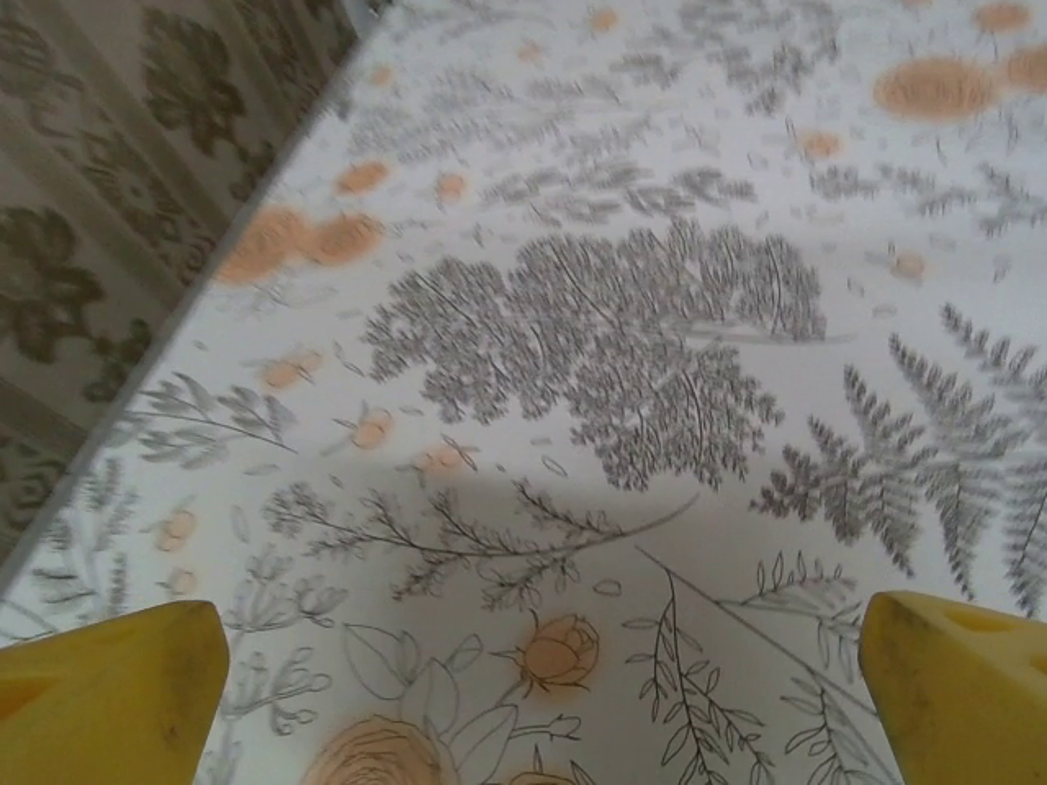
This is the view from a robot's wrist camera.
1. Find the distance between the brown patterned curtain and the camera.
30.6 cm
